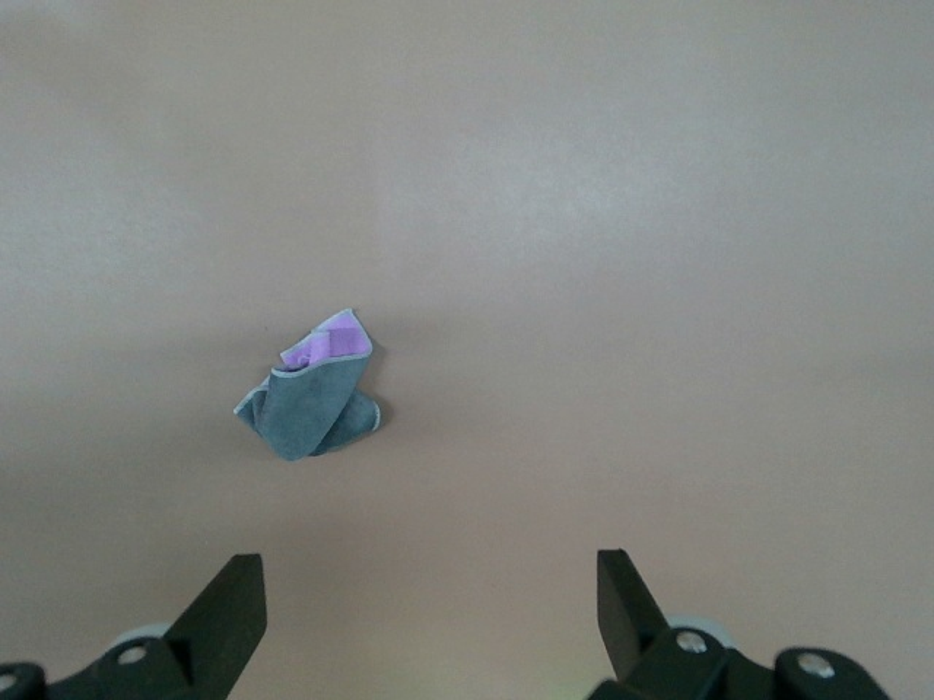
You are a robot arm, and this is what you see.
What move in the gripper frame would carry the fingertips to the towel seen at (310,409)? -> Left 14.5 centimeters, then down 4.3 centimeters, then forward 39.8 centimeters
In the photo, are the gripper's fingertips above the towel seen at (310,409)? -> No
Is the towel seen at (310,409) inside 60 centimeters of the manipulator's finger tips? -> Yes
